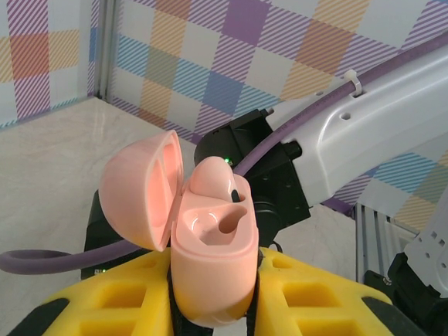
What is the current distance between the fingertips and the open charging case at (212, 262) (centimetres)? 3.1 cm
